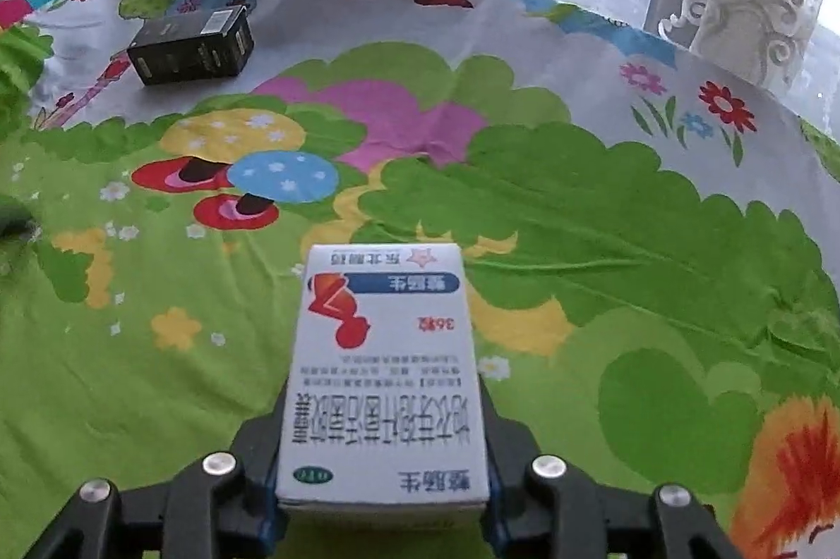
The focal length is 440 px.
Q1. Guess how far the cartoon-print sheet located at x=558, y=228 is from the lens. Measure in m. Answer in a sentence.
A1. Looking through the camera, the cartoon-print sheet located at x=558, y=228 is about 0.170m away.

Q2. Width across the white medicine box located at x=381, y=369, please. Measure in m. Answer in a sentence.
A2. The real-world width of the white medicine box located at x=381, y=369 is close to 0.042m.

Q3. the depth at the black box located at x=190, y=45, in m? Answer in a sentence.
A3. Measured from the camera, the black box located at x=190, y=45 is 0.240m away.

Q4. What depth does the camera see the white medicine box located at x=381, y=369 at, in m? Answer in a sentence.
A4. From the viewpoint of this photo, the white medicine box located at x=381, y=369 is 0.094m away.

